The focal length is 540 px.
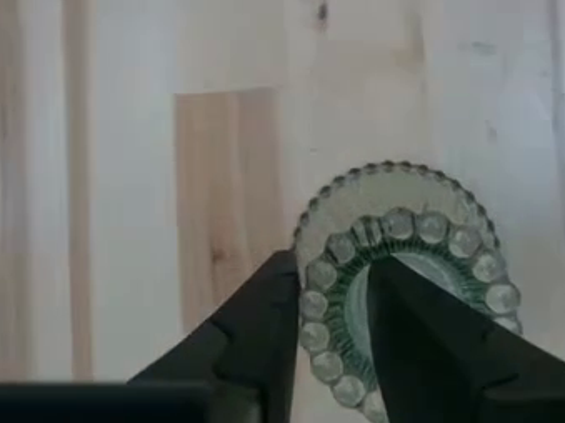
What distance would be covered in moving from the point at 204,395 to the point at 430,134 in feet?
0.451

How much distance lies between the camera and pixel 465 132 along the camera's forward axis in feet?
0.522

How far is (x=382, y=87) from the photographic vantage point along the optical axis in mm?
161

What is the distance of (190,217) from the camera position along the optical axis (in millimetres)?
172

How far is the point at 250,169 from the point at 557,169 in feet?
0.295

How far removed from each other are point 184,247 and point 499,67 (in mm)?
109

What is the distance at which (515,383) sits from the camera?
59 millimetres

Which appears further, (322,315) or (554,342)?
(554,342)

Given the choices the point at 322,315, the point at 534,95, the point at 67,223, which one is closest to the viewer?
the point at 322,315

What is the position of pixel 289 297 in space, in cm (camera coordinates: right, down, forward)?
(0.1, 1.3, 8.5)

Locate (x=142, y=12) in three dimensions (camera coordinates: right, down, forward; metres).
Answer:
(-0.044, -0.063, 0.170)

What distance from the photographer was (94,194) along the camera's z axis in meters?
0.176

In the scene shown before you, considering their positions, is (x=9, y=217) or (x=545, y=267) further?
(x=9, y=217)

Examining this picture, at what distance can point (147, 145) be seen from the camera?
17.2cm

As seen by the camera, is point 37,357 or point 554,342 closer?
point 554,342

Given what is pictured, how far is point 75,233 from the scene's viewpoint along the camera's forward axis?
0.583 feet

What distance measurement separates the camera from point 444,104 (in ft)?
0.523

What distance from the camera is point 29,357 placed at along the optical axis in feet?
0.600

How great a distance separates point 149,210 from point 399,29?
9.5 centimetres

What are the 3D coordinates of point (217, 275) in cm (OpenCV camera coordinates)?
(-2.0, 2.0, 17.2)

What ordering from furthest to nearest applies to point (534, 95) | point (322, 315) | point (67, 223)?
point (67, 223)
point (534, 95)
point (322, 315)

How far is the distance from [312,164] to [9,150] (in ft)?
0.330

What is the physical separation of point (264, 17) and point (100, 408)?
5.82 inches
